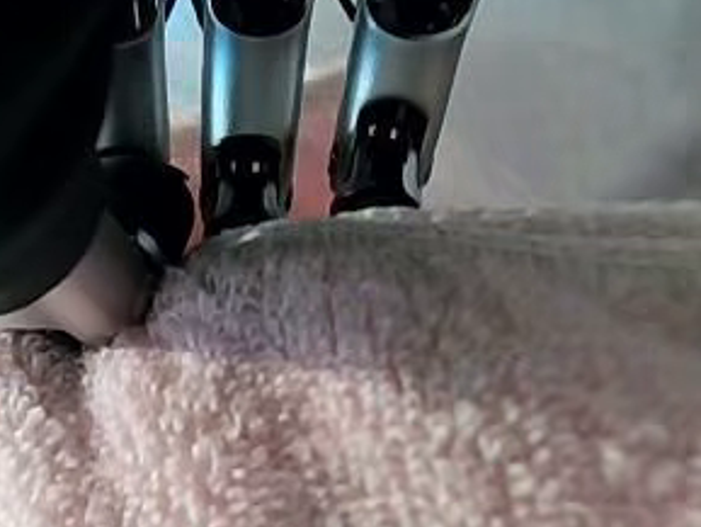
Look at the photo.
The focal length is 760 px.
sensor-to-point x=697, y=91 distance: 282 mm
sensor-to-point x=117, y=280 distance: 85 mm
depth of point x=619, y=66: 283 mm
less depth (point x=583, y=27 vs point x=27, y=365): point x=27, y=365
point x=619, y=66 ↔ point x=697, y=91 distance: 25 mm
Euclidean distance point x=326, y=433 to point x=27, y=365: 37 mm
